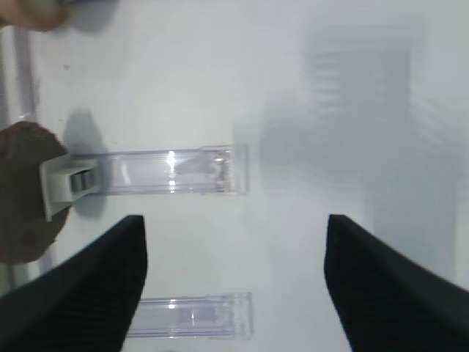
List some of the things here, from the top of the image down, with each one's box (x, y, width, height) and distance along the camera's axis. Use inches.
- brown round object: [0, 0, 69, 32]; 8.5 in
- brown round object: [0, 122, 69, 142]; 9.0 in
- clear plastic rail: [75, 146, 172, 49]; 11.1 in
- white plastic clip: [40, 154, 60, 67]; 9.7 in
- clear plastic rail: [128, 293, 126, 47]; 12.0 in

